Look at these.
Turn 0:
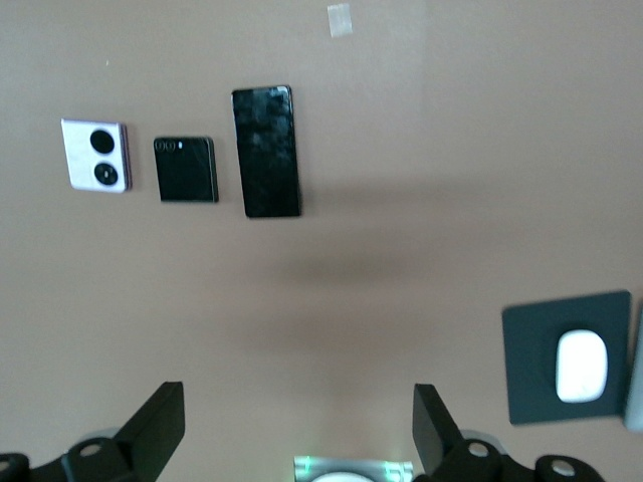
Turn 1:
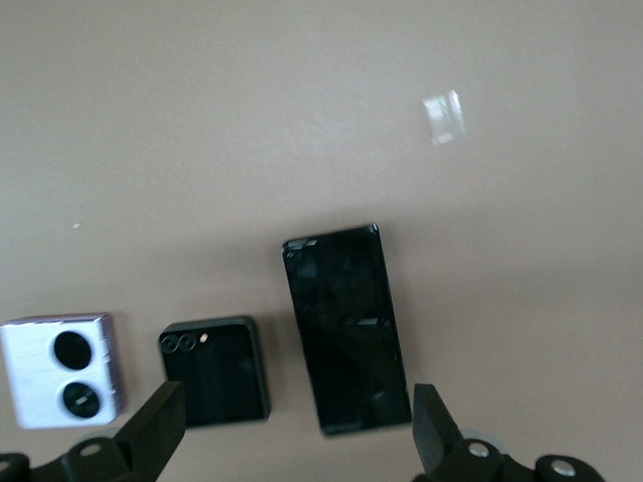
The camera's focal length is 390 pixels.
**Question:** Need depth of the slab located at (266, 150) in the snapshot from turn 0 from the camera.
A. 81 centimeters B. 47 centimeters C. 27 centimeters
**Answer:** B. 47 centimeters

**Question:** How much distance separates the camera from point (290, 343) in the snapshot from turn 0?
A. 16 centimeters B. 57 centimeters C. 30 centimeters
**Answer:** B. 57 centimeters

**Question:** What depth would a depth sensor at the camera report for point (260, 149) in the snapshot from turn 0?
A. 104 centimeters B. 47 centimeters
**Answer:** B. 47 centimeters

